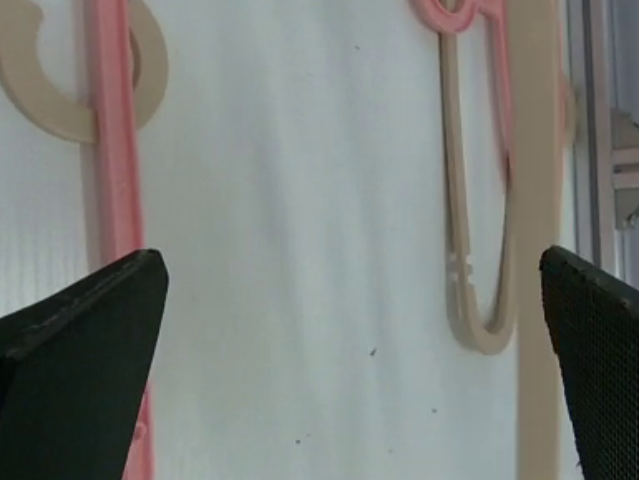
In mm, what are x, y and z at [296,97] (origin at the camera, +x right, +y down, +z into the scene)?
(-14, -84, 376)

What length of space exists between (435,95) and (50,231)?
0.973 feet

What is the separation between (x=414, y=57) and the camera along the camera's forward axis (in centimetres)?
45.3

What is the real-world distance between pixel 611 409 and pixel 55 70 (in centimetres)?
25.5

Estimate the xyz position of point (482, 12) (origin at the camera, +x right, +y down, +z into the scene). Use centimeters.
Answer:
(13.3, -18.6, 51.3)

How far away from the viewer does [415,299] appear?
452 millimetres

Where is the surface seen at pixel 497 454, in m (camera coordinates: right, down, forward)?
(0.141, 0.169, 0.523)

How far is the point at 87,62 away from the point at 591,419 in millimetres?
252

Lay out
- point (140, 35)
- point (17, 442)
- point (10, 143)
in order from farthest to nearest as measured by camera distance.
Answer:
point (140, 35), point (10, 143), point (17, 442)

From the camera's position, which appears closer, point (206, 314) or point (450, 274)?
point (206, 314)

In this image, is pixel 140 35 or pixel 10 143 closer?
pixel 10 143

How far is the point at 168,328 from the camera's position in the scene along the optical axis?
0.318 metres

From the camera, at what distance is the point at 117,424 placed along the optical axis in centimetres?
12.6

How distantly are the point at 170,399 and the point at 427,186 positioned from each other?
236 mm

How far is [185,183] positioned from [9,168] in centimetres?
8.3

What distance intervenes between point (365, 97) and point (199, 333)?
18.8cm

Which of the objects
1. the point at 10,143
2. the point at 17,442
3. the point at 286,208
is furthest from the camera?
the point at 286,208

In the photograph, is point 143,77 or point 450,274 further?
point 450,274

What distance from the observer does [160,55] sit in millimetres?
311

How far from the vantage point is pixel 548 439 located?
0.248 meters

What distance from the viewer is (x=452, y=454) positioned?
0.481 metres

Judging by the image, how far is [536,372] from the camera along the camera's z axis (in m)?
0.241

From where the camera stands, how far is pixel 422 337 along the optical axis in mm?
458
